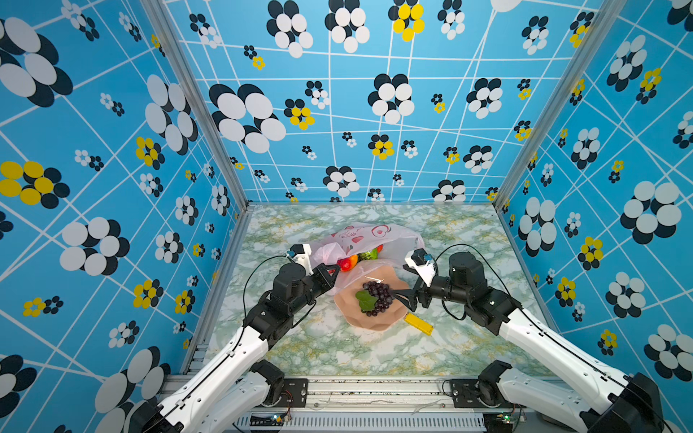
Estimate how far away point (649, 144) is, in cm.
63.7
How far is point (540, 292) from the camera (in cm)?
99.1
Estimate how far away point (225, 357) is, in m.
0.48
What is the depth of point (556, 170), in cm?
92.3
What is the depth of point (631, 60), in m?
0.66
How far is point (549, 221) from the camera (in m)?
0.95
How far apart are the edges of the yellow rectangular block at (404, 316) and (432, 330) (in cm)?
10.0
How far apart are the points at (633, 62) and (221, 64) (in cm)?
111.6
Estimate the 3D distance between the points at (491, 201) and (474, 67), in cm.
62.4
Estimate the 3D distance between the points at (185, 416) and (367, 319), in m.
0.55
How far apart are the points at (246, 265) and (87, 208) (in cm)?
53.2
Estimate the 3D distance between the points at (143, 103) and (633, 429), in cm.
116.8
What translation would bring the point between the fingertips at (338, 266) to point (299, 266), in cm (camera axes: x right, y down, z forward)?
-7.6, -2.4, -16.6
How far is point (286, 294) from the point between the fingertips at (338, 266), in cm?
23.0
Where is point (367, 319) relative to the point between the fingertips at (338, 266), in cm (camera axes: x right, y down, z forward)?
8.8, 18.9, 10.6
